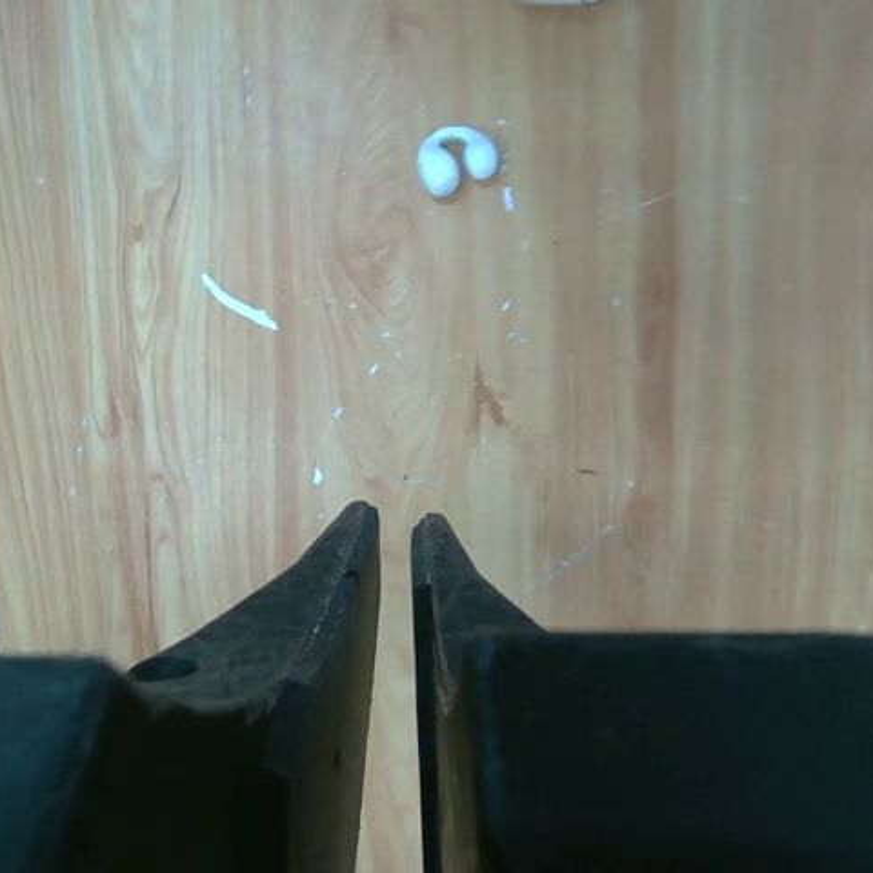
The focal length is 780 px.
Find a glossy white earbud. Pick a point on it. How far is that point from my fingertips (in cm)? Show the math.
Where the fingertips would meet: pixel (393, 526), depth ≈ 14.9 cm
Glossy white earbud: pixel (435, 159), depth ≈ 27.3 cm
Forward = object depth − fingertip depth = 27.3 − 14.9 = 12.4 cm
Right of the fingertips ≈ 1.0 cm
Down from the fingertips ≈ -11.4 cm
Total distance = √(forward² + right² + down²) = √(12.4² + 1.0² + (-11.4)²) = 16.9 cm
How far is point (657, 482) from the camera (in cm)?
29.8
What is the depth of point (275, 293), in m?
0.292
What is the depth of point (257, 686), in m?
0.070
